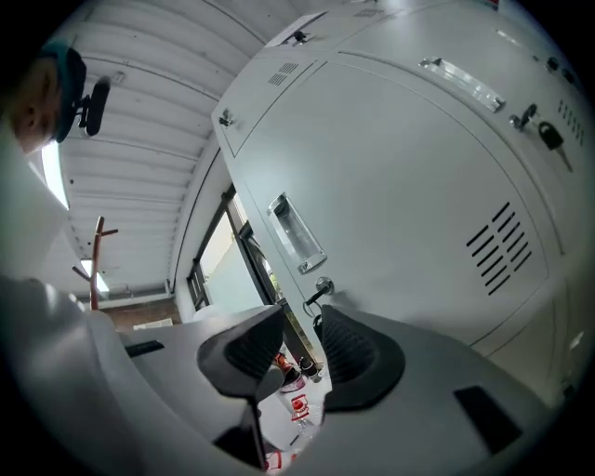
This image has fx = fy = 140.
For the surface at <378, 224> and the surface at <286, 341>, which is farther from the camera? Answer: The surface at <286, 341>.
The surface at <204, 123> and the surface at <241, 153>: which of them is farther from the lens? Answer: The surface at <204, 123>.
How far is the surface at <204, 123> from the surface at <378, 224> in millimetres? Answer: Approximately 1919 mm.
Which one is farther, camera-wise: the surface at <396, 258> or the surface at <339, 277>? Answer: The surface at <339, 277>.
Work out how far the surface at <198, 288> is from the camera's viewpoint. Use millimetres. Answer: Approximately 2675 mm.
